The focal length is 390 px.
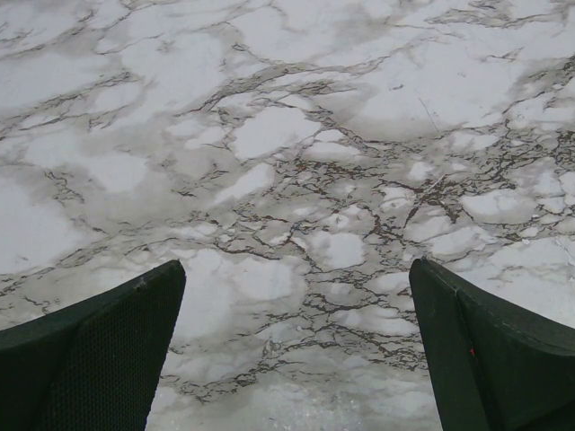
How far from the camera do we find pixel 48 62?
0.33 meters

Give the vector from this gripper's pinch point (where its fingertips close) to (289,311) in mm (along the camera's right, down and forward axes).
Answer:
(-3, 27, 45)

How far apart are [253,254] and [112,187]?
10.6cm

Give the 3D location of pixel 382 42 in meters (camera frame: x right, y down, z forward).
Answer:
(0.072, -0.131, 0.290)

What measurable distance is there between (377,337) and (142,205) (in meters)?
0.16

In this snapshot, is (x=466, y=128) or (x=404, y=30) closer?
(x=466, y=128)

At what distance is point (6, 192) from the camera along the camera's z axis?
260 millimetres

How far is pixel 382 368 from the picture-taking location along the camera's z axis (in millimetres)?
174

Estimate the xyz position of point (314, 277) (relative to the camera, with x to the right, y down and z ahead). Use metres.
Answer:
(0.014, 0.032, 0.202)

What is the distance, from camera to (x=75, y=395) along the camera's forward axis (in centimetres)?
8.4

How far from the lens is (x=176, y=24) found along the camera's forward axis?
1.098 ft

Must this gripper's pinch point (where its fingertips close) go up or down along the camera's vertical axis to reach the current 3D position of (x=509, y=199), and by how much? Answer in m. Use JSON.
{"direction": "up", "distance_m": 0.029}

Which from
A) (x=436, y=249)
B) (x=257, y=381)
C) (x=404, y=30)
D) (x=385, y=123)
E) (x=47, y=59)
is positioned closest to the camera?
(x=257, y=381)

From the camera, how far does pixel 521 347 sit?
0.07m

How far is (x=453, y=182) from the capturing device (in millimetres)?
220

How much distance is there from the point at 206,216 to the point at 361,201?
0.296 ft

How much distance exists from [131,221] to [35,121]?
127 mm

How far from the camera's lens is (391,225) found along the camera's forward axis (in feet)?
0.69

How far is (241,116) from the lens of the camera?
26.9 cm

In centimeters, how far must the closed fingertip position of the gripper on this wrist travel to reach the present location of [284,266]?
5.9

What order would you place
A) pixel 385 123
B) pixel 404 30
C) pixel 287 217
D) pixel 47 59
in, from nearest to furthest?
1. pixel 287 217
2. pixel 385 123
3. pixel 404 30
4. pixel 47 59

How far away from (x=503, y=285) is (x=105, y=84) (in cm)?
30.3

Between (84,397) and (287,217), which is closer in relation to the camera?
(84,397)

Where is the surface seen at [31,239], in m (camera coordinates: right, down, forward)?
(-0.150, 0.014, 0.239)

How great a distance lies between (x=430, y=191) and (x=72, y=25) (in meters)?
0.34

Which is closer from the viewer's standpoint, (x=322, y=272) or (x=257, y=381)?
(x=257, y=381)

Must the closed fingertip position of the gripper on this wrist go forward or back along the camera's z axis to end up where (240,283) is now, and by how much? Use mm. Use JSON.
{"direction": "forward", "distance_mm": 57}
